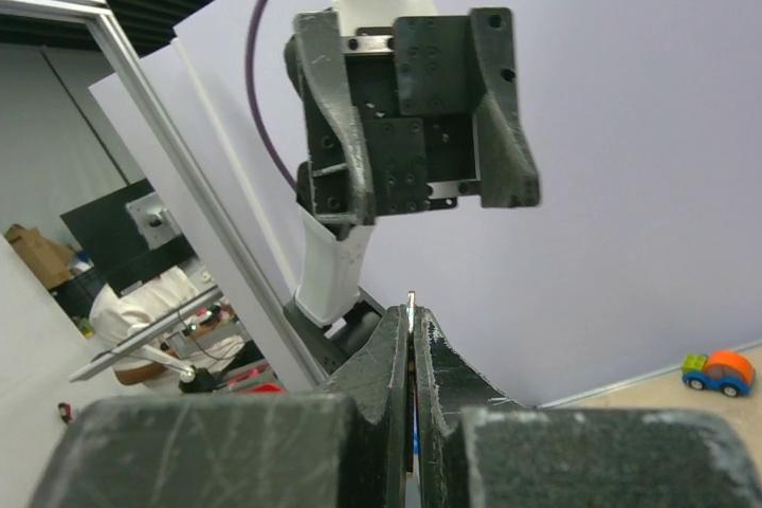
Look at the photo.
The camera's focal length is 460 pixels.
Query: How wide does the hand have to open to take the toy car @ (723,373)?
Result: 2.6 in
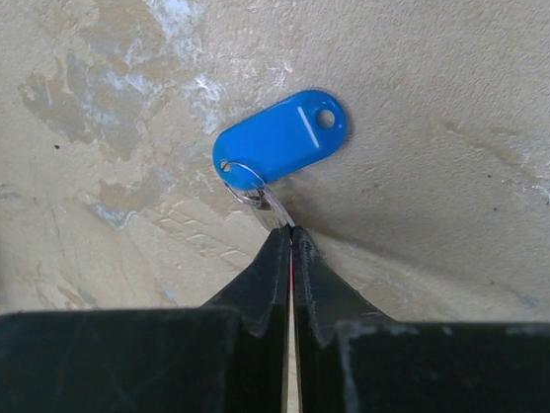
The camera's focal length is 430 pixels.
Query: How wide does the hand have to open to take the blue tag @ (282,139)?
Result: 0.9 in
